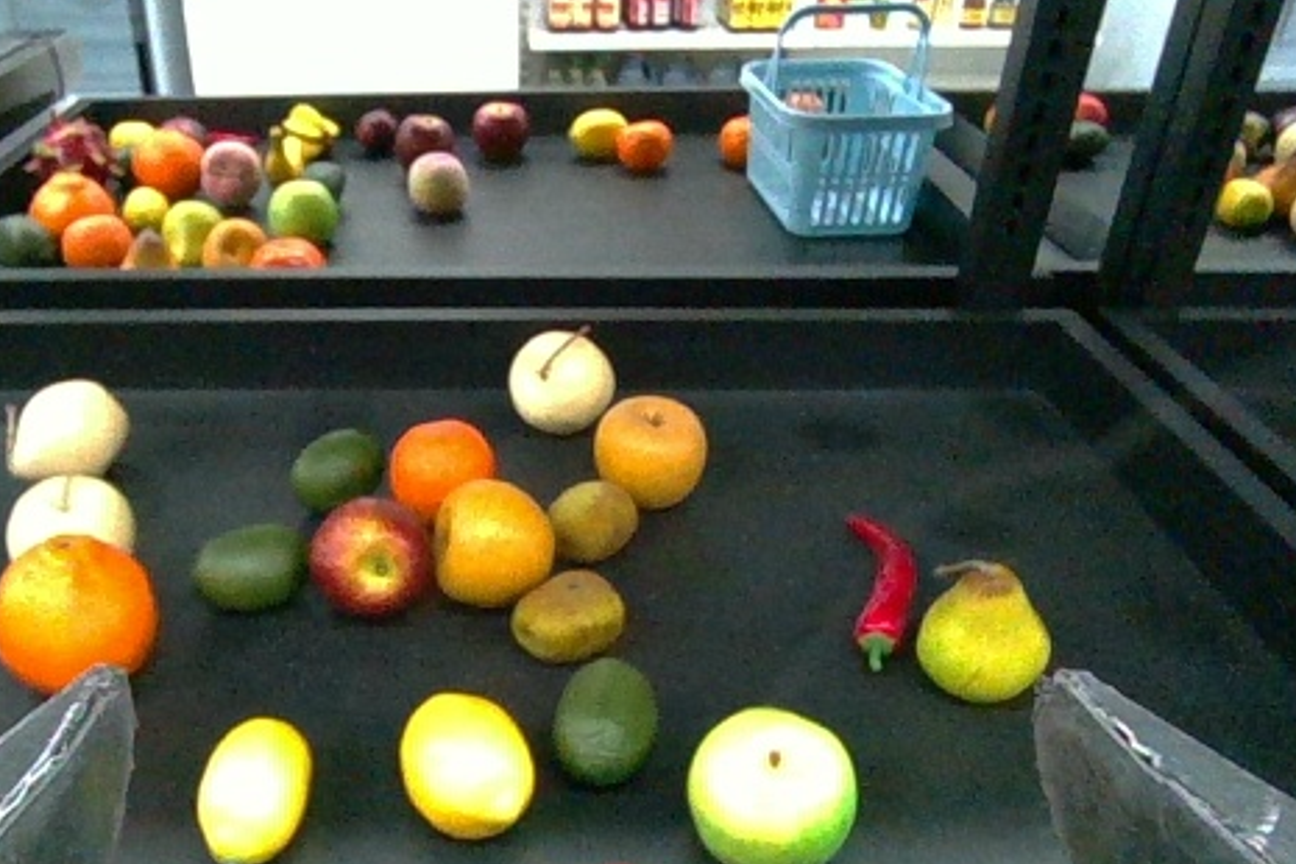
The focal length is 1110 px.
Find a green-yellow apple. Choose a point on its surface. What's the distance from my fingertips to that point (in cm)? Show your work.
Where the fingertips would meet: pixel (571, 711), depth ≈ 10.0 cm
Green-yellow apple: pixel (770, 792), depth ≈ 54.3 cm
Ahead = object depth - fingertip depth = 54.3 - 10.0 = 44.3 cm
Right of the fingertips ≈ 13.2 cm
Down from the fingertips ≈ 14.0 cm
Distance = sqrt(ahead^2 + right^2 + down^2) = sqrt(44.3^2 + 13.2^2 + 14.0^2) = 48.3 cm
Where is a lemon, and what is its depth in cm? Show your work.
Pixel: (464, 762)
Opposite edges: (468, 695), (468, 840)
Apparent size = 840 - 695 = 145 px
Actual size ≈ 7.5 cm
Depth = focal length * actual size / apparent size = 1110 * 7.5 / 145 = 57.4 cm
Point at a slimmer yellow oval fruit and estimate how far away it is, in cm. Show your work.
Pixel: (255, 792)
Opposite edges: (196, 794), (310, 794)
Apparent size = 310 - 196 = 114 px
Actual size ≈ 5.8 cm
Depth = focal length * actual size / apparent size = 1110 * 5.8 / 114 = 56.5 cm
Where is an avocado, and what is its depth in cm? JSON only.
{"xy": [603, 720], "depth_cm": 60.6}
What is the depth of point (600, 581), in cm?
71.9
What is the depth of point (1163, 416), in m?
0.837
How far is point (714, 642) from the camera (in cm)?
71.7
